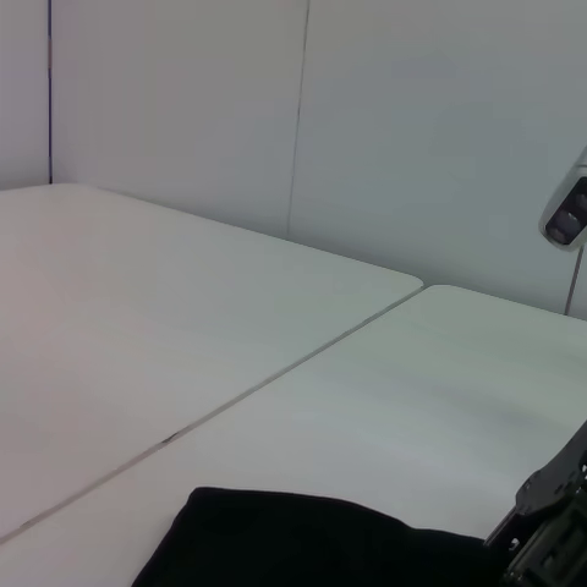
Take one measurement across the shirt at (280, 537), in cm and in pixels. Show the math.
Actual span ≈ 16.8 cm
Edge pixels: (165, 537), (473, 537)
Apparent span = 473 - 165 = 308 px
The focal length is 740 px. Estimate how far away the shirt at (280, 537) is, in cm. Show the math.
Depth = focal length · actual span / apparent span = 740 · 16.8 / 308 = 40.4 cm
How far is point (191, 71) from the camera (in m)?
0.98
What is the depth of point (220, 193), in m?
1.01
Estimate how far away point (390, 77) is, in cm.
88.1
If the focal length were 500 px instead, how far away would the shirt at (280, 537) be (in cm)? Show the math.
Depth = focal length · actual span / apparent span = 500 · 16.8 / 308 = 27.3 cm
